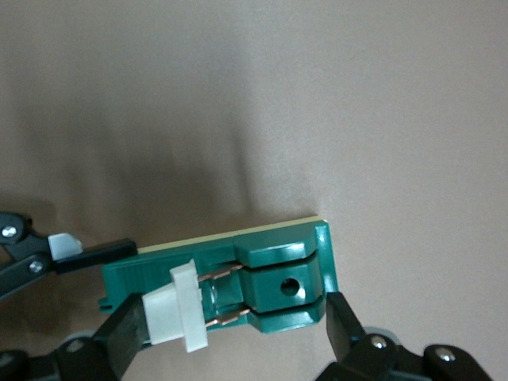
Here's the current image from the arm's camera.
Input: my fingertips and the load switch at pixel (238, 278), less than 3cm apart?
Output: Yep
